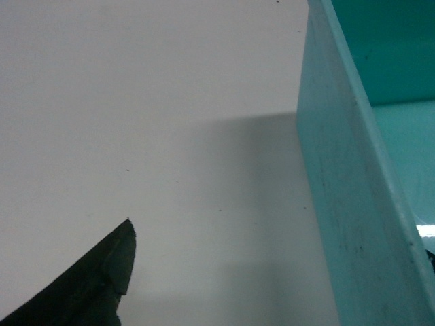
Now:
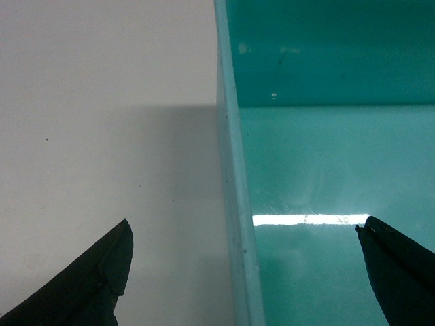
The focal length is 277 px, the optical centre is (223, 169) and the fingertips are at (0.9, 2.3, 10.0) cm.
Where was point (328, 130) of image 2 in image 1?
[421, 127]
